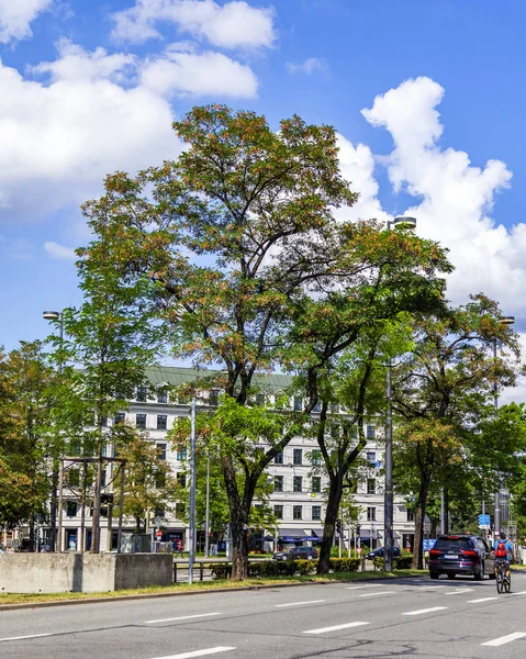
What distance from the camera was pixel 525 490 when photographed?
7575 centimetres

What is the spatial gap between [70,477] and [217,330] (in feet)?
51.4

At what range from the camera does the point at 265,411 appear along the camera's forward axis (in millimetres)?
27453

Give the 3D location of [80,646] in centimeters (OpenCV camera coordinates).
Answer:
(-224, 389, 1145)

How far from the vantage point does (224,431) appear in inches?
1083

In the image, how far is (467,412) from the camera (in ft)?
147

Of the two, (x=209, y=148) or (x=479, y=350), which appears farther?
(x=479, y=350)

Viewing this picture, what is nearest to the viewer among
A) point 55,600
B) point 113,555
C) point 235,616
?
point 235,616

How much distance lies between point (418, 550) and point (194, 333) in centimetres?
2106

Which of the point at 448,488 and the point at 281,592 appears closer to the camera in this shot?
the point at 281,592

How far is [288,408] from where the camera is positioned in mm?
30594

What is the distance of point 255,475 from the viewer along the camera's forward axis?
3047 cm

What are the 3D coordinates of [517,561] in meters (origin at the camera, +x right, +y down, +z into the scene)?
(18.82, 17.15, 68.94)

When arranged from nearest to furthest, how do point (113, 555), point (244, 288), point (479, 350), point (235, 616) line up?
point (235, 616) → point (113, 555) → point (244, 288) → point (479, 350)

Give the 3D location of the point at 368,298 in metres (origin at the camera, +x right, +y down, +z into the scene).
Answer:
(3.41, -1.01, 30.19)

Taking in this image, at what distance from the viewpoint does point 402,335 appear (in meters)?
34.2

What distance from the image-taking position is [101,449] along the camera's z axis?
25953mm

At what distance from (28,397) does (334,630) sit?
35264mm

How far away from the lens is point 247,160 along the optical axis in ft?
98.1

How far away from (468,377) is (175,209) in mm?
18760

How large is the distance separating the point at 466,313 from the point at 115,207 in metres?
17.7

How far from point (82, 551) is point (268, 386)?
28.4ft

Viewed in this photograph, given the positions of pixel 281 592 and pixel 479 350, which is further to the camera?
pixel 479 350
